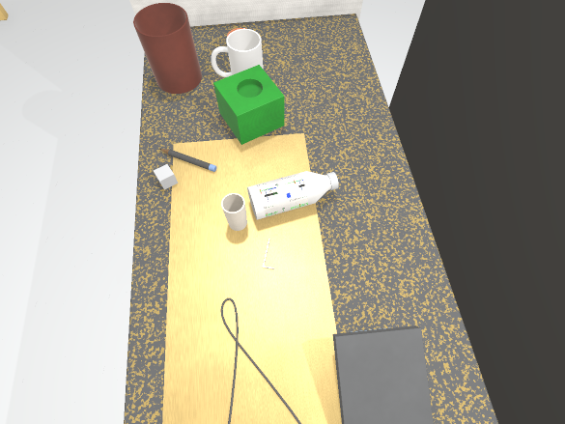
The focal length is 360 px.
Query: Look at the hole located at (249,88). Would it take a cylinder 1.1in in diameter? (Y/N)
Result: Y
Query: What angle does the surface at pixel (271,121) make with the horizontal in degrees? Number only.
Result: 90
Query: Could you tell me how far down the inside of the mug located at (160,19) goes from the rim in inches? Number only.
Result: 5.1
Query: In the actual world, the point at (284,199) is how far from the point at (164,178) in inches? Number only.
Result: 8.6
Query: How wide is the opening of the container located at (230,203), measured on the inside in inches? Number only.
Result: 1.3
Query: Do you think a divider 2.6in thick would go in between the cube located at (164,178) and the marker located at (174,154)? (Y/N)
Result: N
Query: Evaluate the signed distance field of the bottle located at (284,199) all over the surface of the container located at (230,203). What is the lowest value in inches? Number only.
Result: 0.5
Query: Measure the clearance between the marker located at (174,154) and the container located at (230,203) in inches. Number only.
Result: 3.9
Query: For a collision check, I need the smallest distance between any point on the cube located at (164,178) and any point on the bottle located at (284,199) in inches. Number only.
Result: 5.3
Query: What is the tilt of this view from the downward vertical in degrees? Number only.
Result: 29
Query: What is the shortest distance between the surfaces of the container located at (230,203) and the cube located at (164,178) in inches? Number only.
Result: 4.9
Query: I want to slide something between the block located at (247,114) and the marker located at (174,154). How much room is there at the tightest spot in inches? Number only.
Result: 2.8
